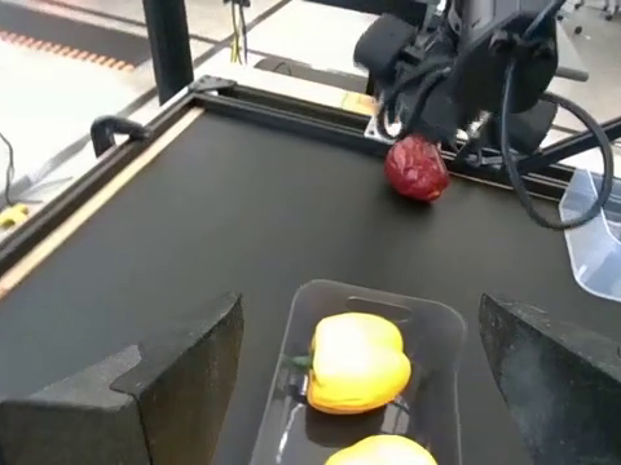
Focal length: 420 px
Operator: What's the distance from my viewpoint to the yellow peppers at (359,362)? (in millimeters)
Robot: roughly 311 millimeters
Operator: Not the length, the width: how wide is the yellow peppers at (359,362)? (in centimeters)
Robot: roughly 7.9 centimeters
